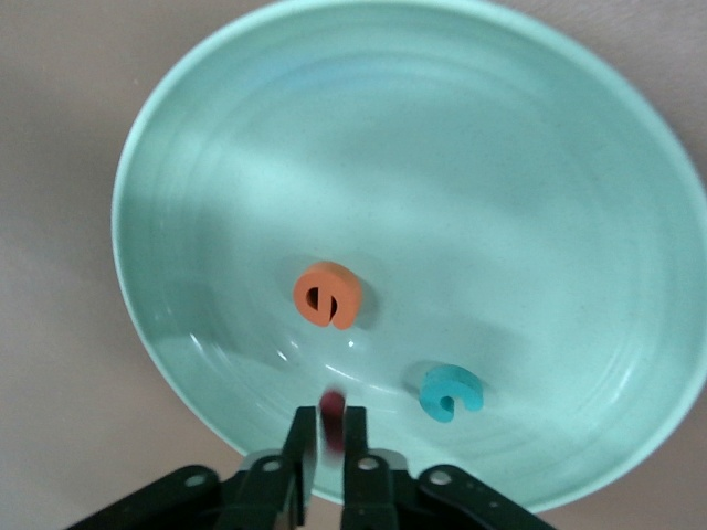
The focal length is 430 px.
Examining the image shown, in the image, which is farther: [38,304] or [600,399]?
[38,304]

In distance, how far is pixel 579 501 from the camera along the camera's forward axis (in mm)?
189

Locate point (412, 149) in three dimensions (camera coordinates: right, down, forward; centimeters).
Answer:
(1.7, -3.7, 13.3)

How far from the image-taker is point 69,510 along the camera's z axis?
0.332 meters

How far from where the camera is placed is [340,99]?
0.130 m

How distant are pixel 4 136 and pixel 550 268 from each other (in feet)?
0.727

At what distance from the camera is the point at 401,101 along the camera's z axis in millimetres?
126

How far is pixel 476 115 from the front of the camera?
0.403 feet

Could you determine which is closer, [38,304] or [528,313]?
[528,313]

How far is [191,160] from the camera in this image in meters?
0.146

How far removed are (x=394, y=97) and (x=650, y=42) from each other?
0.067 metres

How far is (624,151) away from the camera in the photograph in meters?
0.110

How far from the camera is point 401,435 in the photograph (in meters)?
0.189

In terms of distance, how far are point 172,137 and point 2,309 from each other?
0.178 m

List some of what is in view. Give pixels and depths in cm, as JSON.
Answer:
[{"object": "green plate", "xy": [497, 167], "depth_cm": 12.9}]

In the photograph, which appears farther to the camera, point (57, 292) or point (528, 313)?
point (57, 292)

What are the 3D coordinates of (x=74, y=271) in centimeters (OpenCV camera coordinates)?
(-13.6, 0.1, 20.5)

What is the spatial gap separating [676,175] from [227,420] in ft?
0.613
